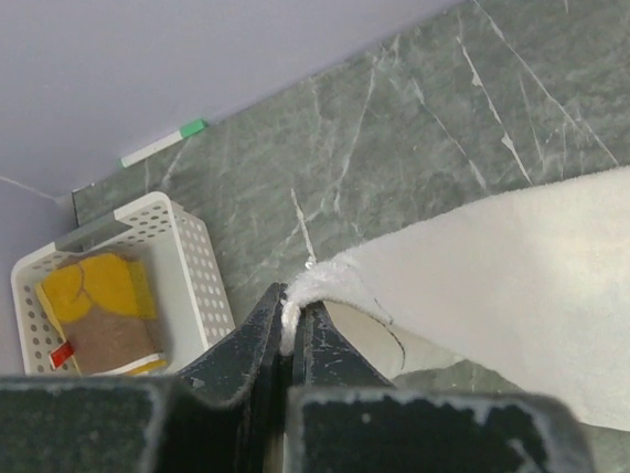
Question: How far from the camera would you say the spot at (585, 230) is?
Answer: 0.412 m.

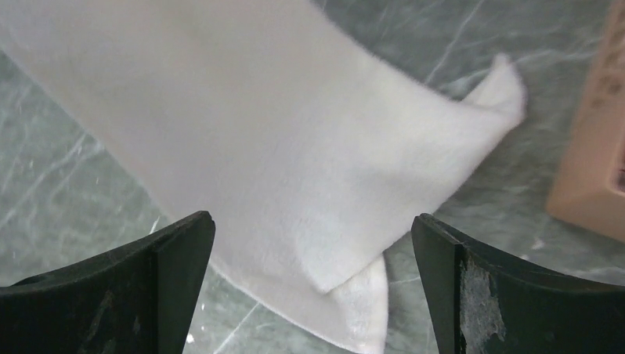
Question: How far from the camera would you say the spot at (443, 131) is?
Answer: 0.277 m.

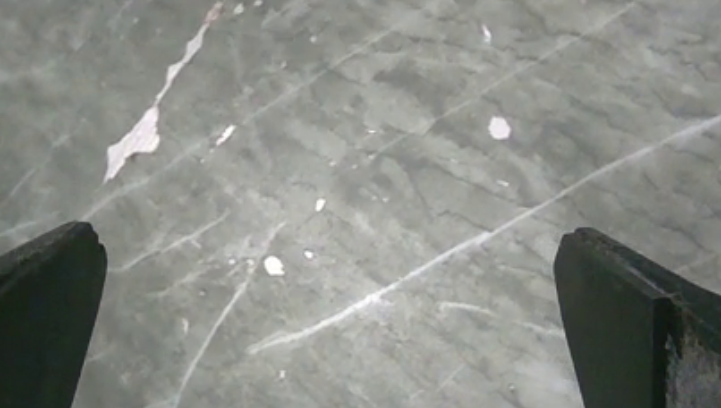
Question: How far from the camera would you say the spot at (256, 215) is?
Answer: 0.283 m.

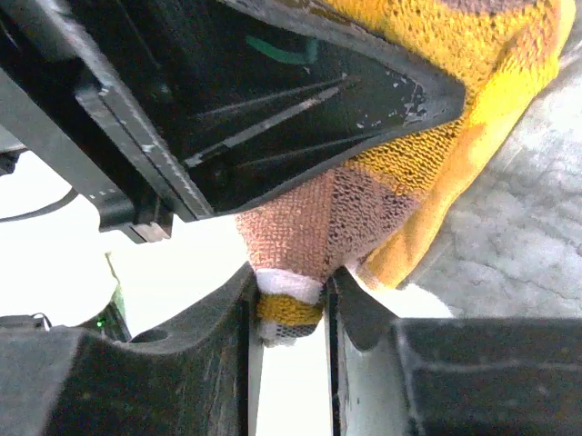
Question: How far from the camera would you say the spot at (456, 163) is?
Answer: 0.124 m.

